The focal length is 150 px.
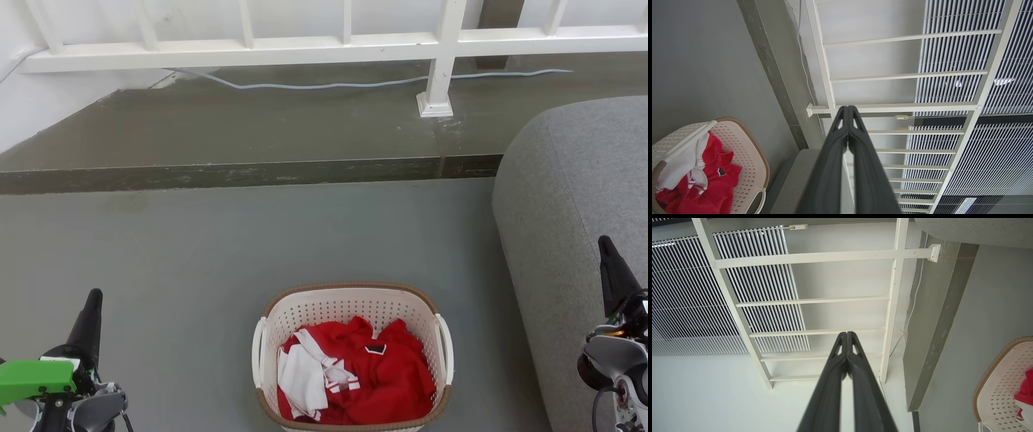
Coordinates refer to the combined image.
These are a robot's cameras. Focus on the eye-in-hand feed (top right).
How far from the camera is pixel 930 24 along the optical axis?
661 millimetres

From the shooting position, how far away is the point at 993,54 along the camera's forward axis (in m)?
0.620

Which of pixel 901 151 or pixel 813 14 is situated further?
pixel 901 151

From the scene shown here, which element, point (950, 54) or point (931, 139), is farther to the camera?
point (931, 139)

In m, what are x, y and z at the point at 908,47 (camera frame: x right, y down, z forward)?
(0.407, -0.337, 0.887)

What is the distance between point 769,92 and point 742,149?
326 mm

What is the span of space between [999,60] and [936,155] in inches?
29.59

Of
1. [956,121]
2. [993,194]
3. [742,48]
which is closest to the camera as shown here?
[742,48]

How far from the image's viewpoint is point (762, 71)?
25.74 inches

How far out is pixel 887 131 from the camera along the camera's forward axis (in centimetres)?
96.9

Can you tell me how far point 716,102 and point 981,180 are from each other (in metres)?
1.913

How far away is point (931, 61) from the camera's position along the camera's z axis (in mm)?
704

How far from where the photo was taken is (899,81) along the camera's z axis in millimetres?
1014

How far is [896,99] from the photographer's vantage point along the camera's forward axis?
110.4 cm

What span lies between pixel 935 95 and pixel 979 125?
43.1 cm

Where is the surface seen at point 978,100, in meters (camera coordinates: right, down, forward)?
(0.725, -0.008, 0.746)

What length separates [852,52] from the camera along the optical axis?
3.123 ft

